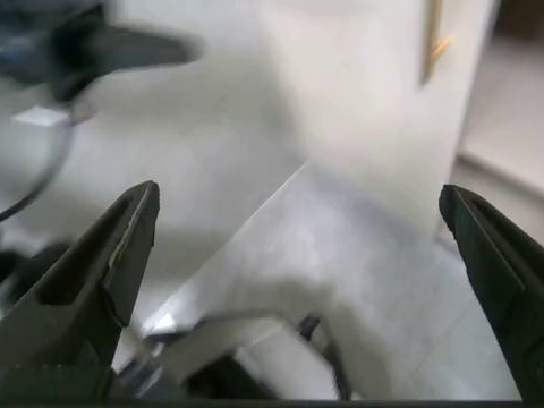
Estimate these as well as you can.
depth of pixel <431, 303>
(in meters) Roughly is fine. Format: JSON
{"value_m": 0.82}
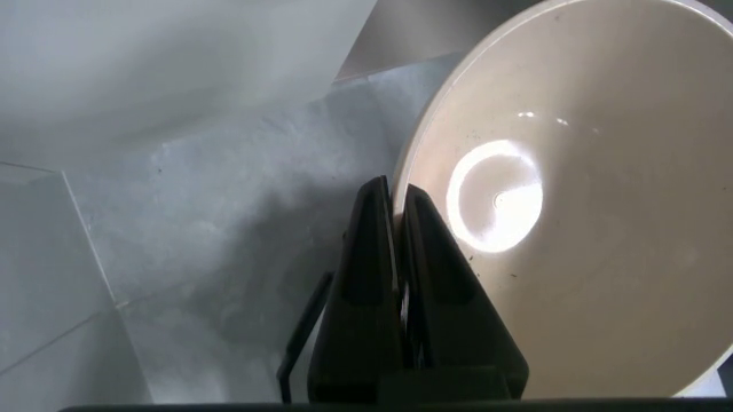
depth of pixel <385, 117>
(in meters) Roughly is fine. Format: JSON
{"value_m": 0.73}
